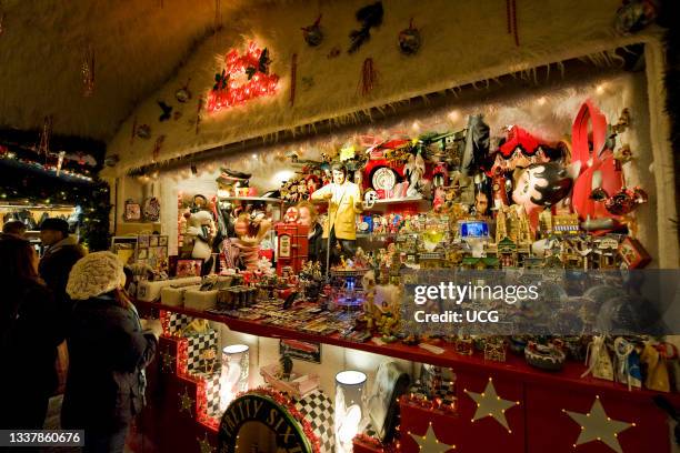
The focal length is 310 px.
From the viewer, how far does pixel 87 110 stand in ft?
10.9

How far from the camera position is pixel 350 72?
1908 mm

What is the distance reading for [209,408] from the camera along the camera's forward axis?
219cm

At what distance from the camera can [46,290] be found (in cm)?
187

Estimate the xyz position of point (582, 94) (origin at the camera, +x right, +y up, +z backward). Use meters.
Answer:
(1.08, 0.59, -1.40)

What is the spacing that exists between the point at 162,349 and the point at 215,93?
2112 mm

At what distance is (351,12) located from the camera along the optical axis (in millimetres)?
1955

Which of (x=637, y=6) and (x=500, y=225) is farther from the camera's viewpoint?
(x=500, y=225)

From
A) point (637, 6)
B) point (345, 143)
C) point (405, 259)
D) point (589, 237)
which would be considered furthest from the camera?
point (345, 143)

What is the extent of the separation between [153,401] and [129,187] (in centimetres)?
252

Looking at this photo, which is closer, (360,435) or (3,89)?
(360,435)

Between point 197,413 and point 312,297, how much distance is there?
1.09 metres

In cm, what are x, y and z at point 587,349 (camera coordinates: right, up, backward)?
(94, -46, -119)

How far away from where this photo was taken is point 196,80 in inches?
114

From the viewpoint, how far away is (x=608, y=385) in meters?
1.01

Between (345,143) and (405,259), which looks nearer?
(405,259)

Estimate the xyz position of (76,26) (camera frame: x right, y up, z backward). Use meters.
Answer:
(-2.07, 1.57, -2.46)

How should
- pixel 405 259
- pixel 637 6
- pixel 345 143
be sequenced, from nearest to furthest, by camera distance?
pixel 637 6
pixel 405 259
pixel 345 143

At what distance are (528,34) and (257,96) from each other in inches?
69.4

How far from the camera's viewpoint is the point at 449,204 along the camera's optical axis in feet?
9.88

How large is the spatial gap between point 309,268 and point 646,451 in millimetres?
2068

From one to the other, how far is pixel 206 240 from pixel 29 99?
207cm

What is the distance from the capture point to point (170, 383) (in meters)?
2.29
